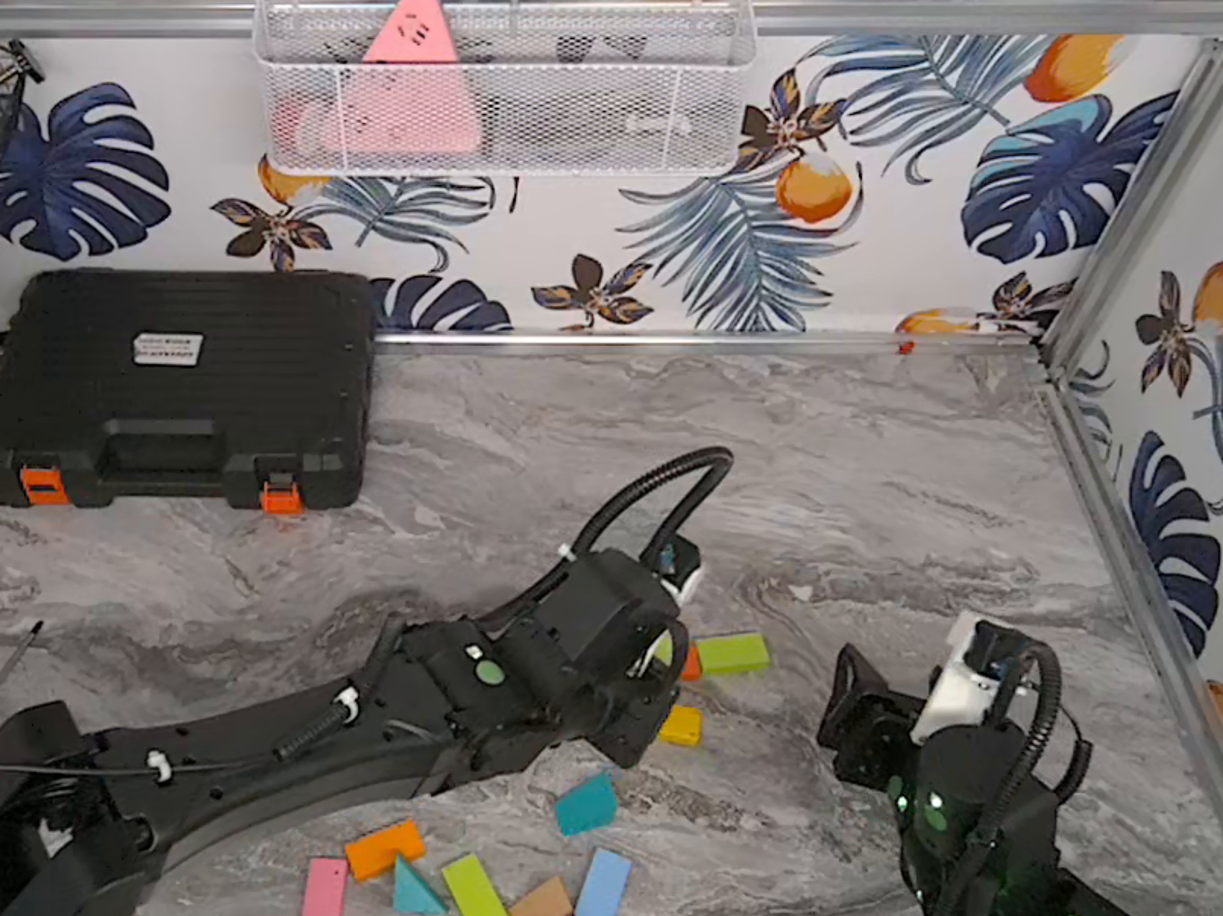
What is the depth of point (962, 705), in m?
0.72
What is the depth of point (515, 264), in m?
1.21
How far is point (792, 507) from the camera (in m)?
1.11
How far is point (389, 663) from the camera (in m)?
0.58
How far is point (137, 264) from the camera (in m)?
1.21
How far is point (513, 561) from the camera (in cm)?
106.2
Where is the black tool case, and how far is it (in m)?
(129, 388), 1.121 m
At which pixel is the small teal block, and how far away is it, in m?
(413, 894), 0.845 m
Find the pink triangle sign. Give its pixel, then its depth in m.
(418, 31), 0.901 m
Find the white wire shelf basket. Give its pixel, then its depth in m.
(433, 79), 0.934 m
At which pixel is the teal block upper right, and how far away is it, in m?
(592, 804), 0.917 m
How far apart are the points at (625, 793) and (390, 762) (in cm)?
42.8
